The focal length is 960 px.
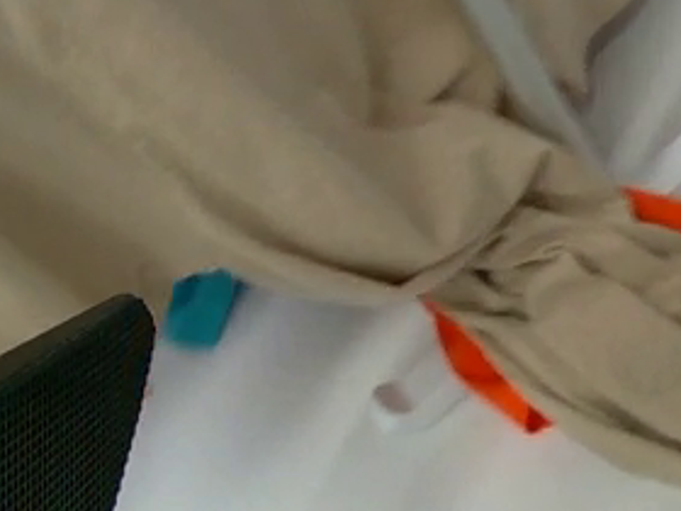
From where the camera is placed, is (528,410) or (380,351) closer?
(528,410)

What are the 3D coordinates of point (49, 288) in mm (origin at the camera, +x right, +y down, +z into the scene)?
(-101, 11, 343)

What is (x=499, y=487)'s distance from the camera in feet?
1.75

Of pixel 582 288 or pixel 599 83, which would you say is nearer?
pixel 582 288

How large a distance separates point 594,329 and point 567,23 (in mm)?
190

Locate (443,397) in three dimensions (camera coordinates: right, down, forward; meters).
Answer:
(0.062, 0.084, 0.574)

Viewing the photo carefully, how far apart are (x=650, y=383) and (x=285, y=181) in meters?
0.23

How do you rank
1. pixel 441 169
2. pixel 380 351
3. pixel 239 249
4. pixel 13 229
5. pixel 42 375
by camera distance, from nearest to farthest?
pixel 42 375 < pixel 13 229 < pixel 239 249 < pixel 441 169 < pixel 380 351

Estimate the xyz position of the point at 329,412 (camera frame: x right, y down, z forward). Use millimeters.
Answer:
(-7, 99, 620)

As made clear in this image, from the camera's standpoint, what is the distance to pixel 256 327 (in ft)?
2.27

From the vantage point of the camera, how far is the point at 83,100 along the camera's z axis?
0.34 meters

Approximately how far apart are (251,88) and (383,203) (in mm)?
84

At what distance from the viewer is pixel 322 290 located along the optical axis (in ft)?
1.36

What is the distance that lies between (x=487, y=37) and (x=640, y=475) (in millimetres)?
242

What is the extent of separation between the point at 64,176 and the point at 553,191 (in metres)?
0.26

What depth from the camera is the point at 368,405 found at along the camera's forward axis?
0.61m

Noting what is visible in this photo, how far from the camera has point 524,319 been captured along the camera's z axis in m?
0.52

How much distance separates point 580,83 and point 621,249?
12.8 centimetres

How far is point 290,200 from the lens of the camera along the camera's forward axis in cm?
38.7

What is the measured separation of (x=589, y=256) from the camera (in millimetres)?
512

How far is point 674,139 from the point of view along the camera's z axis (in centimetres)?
59.2

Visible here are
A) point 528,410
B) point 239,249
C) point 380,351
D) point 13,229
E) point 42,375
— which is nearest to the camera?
point 42,375

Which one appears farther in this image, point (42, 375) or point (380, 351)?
point (380, 351)
